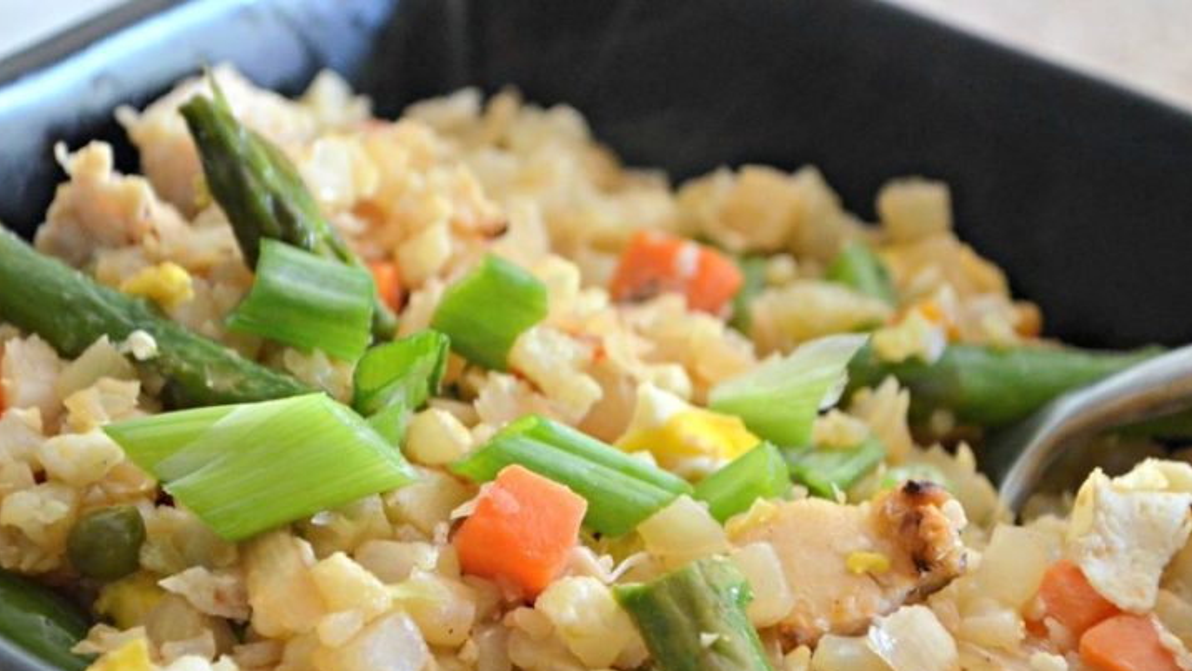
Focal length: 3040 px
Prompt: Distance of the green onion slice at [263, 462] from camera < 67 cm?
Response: Yes

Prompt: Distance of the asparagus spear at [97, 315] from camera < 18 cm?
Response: No

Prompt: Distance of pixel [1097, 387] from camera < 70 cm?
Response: Yes

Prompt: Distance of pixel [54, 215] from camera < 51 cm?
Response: Yes

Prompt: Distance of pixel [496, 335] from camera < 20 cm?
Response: No

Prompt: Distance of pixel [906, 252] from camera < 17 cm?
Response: No

